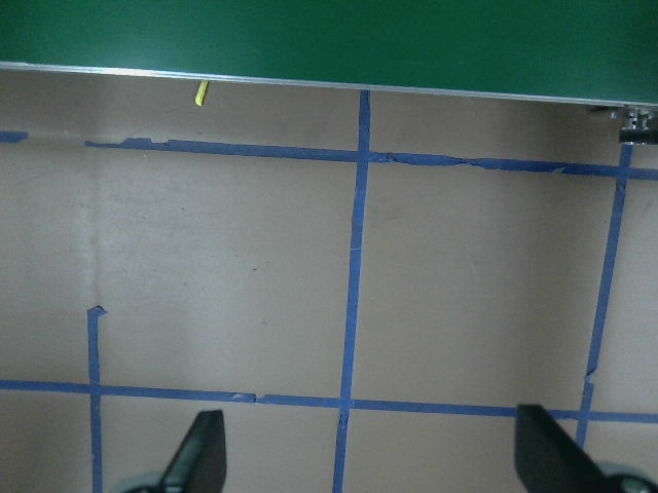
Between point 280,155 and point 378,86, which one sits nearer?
point 378,86

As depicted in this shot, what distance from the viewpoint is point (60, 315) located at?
46.1 cm

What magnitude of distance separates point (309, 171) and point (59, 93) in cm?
23.4

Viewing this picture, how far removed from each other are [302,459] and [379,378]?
11.8cm

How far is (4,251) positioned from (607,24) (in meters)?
0.552

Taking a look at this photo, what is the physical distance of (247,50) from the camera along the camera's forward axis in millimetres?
352

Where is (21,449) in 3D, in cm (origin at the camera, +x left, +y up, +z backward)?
(32.1, -21.0, -48.6)

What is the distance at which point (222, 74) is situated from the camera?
13.91 inches

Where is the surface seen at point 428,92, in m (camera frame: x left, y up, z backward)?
(-0.072, 0.117, -0.362)

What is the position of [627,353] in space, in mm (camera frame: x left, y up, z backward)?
(-292, -108, -471)

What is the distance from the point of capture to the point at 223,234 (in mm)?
448

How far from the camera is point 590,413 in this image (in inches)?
18.98

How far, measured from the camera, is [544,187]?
0.442 meters

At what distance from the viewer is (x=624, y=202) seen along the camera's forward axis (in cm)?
44.5

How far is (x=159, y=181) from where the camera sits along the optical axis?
0.439 m

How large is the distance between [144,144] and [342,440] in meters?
0.347

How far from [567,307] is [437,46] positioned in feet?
0.916

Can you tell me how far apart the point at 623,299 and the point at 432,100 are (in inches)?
10.57

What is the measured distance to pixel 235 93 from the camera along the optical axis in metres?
0.425

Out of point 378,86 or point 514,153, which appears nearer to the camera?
point 378,86
